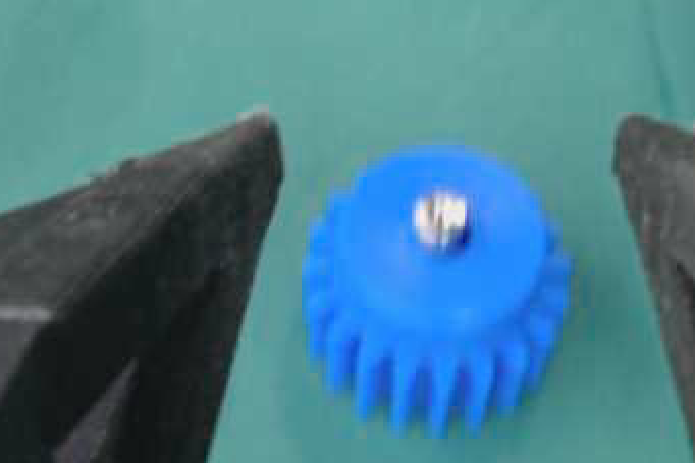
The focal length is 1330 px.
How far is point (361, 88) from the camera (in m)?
0.384
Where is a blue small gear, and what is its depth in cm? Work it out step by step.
Location: (435, 278)
Edge pixels: (437, 147), (437, 433)
Size in pixels = 433 - 147 = 286 px
Physical size ~ 6.9 cm
Distance from the camera = focal length * physical size / size in pixels = 1330 * 6.9 / 286 = 32.1 cm
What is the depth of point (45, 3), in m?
0.392
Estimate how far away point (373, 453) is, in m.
0.319
